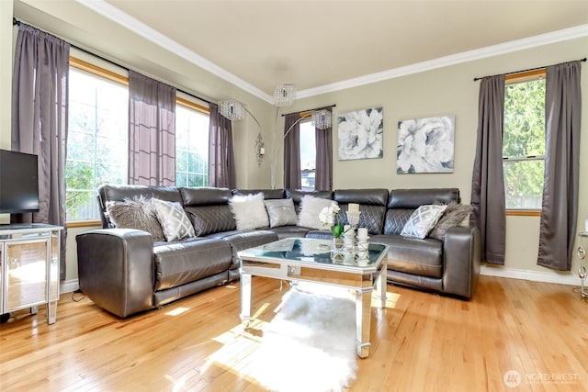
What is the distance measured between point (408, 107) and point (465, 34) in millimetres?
979

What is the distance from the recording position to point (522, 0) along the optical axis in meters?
2.34

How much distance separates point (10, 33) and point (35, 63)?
33 centimetres

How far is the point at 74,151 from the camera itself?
2.60m

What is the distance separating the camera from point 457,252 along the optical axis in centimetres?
231

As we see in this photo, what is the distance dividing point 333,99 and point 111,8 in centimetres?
286

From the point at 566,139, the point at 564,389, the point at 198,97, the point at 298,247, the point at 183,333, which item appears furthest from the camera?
the point at 198,97

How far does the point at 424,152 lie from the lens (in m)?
3.54

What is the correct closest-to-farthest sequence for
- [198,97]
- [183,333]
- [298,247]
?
1. [183,333]
2. [298,247]
3. [198,97]

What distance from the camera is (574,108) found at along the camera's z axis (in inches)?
109

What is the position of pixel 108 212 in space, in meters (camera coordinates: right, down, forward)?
(-1.51, 0.14, 2.26)

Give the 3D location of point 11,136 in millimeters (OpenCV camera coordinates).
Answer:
(-2115, -447, 2068)

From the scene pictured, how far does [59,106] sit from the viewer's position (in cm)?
234

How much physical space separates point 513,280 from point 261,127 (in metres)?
3.90

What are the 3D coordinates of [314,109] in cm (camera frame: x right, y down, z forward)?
(33, -136, 436)

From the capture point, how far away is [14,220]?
6.88 ft

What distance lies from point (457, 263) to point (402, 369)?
128 centimetres

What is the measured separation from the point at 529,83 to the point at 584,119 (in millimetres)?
651

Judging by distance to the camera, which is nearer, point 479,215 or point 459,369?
point 459,369

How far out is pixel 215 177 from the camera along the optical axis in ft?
13.0

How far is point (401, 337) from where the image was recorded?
1699 mm

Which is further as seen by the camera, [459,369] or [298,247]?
[298,247]

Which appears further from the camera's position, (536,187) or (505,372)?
(536,187)
